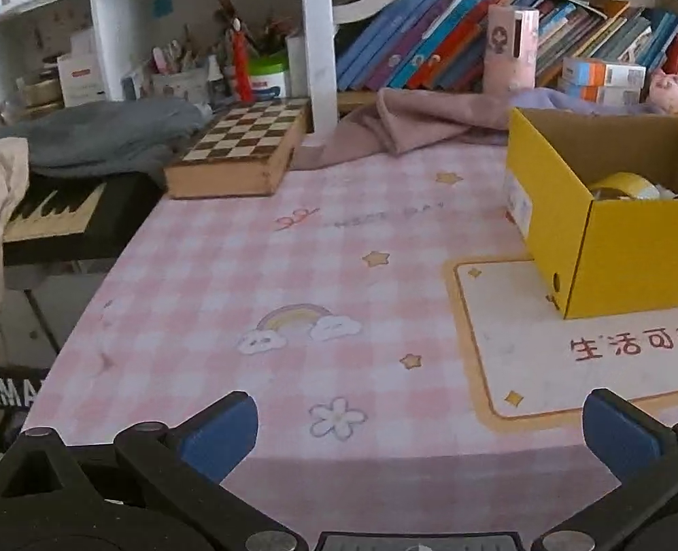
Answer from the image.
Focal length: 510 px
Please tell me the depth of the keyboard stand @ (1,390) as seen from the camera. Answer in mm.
957 mm

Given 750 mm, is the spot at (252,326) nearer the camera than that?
Yes

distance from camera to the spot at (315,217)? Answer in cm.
58.0 cm

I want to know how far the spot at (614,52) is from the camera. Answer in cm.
74.7 cm

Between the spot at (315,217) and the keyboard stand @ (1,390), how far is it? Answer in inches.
35.6 in

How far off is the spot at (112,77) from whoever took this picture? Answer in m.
0.854 m

